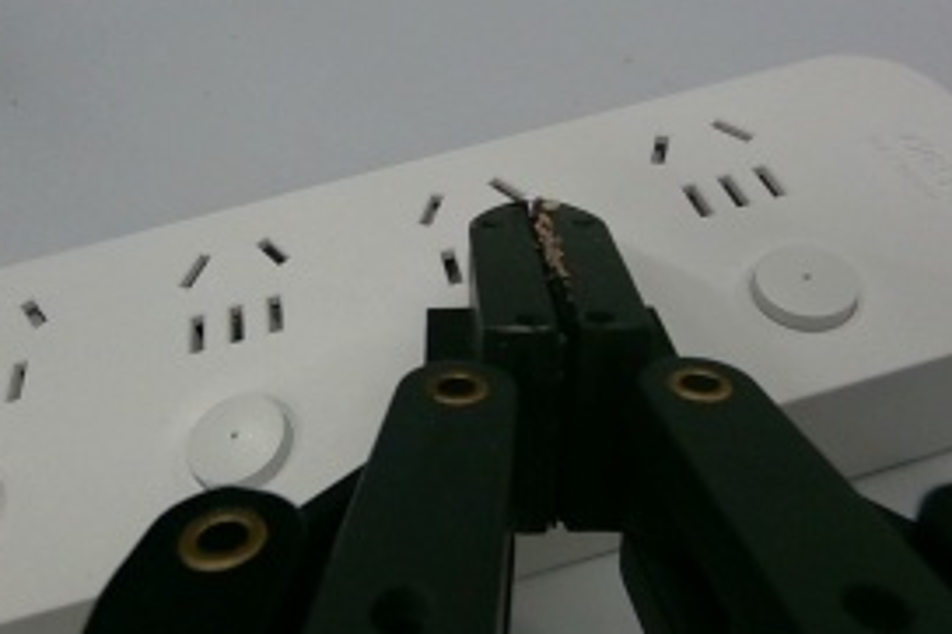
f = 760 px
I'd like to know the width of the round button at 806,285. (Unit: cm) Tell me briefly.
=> Maybe 1.4 cm.
